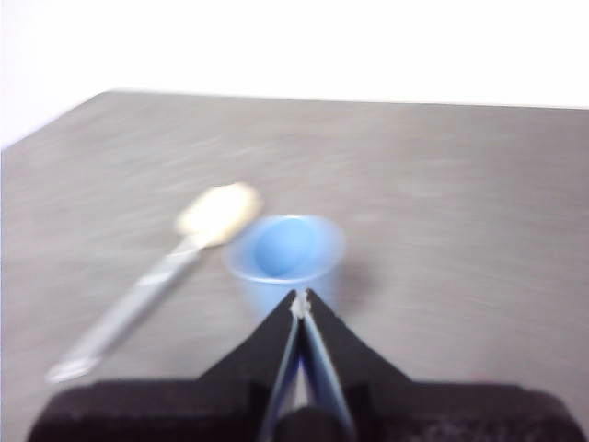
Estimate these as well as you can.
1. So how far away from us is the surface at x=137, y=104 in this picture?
907 millimeters or so.
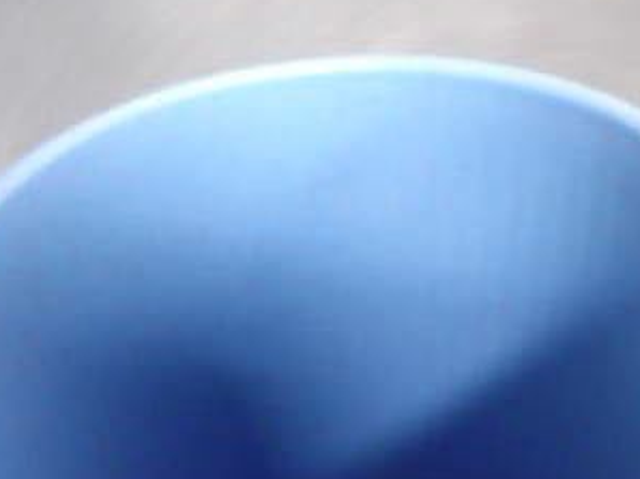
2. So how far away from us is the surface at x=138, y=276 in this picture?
110 millimeters or so.
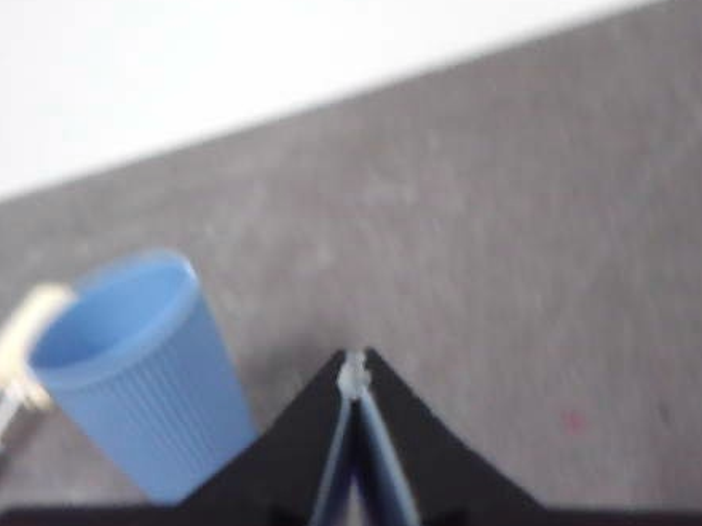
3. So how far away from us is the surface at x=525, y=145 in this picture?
548 millimeters or so.
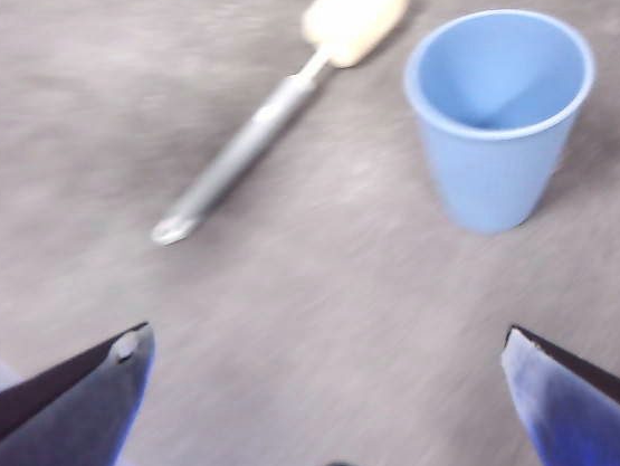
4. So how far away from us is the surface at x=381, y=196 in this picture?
344 millimeters or so.
